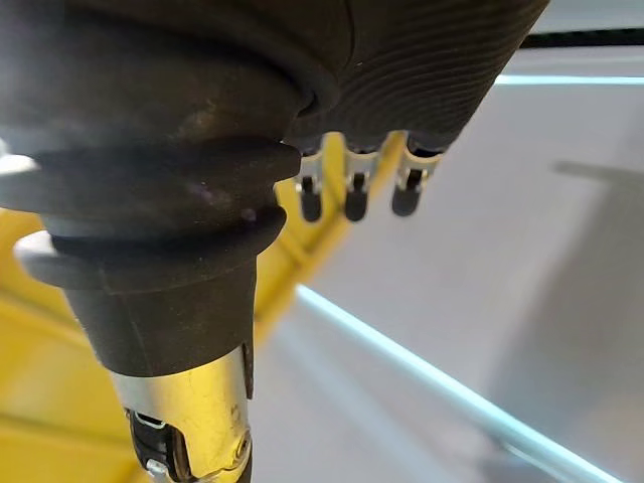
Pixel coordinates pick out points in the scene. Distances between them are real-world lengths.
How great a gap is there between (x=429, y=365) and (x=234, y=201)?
0.90 meters

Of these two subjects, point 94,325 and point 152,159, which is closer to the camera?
point 152,159

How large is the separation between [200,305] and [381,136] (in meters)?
0.07

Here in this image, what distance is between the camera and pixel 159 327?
2.94 inches

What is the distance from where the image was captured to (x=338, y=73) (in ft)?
0.21

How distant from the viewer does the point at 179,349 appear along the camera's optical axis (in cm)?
7.9

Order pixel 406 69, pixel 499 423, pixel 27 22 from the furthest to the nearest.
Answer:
pixel 499 423
pixel 406 69
pixel 27 22

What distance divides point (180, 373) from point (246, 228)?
0.05 m

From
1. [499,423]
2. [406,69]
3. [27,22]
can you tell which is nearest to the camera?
[27,22]

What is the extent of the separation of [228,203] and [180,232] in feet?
0.04

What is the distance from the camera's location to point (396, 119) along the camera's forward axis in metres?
0.09

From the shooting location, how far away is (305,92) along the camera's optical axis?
6.2 cm

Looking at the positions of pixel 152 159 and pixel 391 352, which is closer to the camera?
pixel 152 159

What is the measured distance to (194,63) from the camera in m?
0.05

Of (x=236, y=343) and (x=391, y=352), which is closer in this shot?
(x=236, y=343)

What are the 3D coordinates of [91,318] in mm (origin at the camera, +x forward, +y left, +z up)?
(71, 52, -15)

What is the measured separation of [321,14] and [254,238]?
0.140 feet

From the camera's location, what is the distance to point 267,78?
0.06 m

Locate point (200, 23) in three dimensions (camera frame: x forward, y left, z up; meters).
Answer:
(0.039, 0.015, 0.030)

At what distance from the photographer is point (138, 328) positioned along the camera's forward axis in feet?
0.24

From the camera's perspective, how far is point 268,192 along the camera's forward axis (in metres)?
0.07

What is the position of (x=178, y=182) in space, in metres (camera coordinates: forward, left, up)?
(0.053, 0.024, 0.012)

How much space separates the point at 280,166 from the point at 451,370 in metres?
0.89
